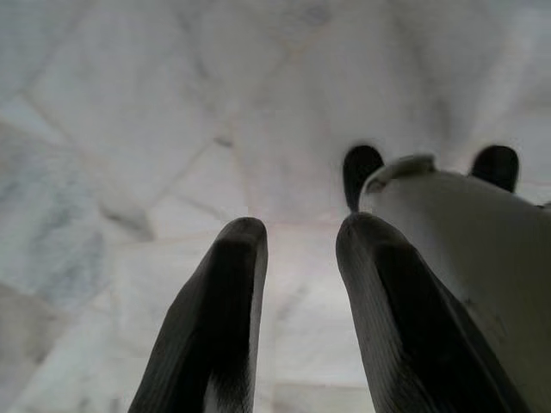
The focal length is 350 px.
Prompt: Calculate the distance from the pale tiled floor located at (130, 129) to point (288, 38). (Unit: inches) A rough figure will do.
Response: 13 in.

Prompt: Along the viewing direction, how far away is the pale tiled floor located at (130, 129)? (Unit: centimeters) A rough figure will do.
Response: 63 cm.

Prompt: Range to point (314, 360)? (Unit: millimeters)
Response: 678 mm.

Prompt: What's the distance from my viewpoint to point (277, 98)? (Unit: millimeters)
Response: 594 mm.

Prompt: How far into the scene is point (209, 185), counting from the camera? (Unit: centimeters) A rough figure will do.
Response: 63 cm.

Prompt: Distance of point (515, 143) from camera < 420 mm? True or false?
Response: False.

